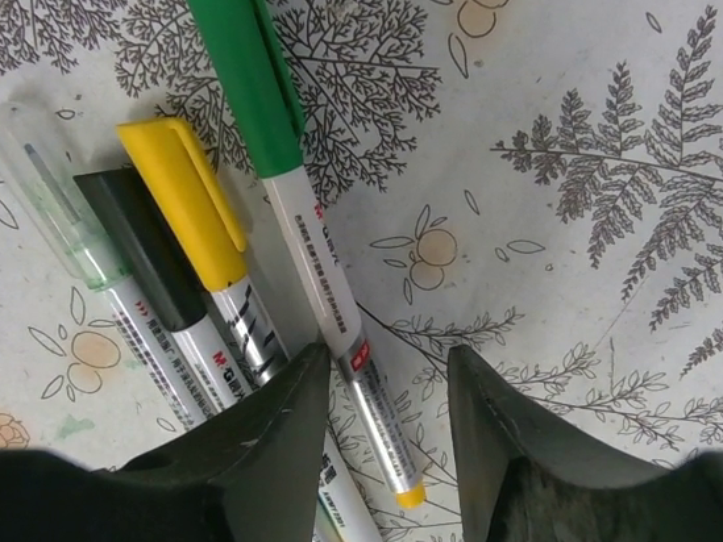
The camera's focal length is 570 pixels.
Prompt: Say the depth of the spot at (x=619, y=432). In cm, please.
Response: 15.9 centimetres.

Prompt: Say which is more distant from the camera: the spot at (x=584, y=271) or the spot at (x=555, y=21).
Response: The spot at (x=584, y=271).

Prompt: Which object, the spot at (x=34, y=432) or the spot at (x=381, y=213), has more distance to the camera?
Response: The spot at (x=34, y=432).

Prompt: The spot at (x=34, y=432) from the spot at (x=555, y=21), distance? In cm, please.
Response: 17.3 centimetres.

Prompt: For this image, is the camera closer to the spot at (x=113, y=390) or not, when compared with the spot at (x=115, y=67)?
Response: No.

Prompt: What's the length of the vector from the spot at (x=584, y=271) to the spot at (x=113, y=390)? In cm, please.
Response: 13.0 centimetres.

